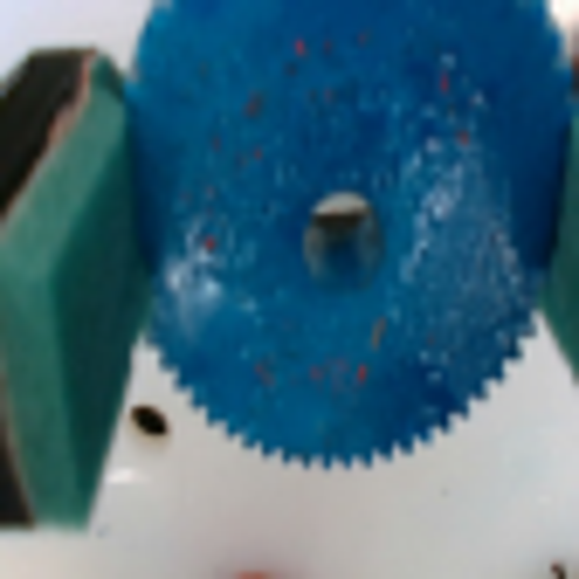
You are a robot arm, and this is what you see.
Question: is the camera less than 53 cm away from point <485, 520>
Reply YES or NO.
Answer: YES

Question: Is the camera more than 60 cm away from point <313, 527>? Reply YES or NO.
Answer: NO

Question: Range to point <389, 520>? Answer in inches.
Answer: The depth is 12.7 in.

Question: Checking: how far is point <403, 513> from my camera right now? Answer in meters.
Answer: Its depth is about 0.322 m.

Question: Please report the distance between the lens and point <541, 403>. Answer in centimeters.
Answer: Around 29.9 cm.

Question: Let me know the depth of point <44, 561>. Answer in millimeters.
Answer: Roughly 341 mm from the viewpoint.

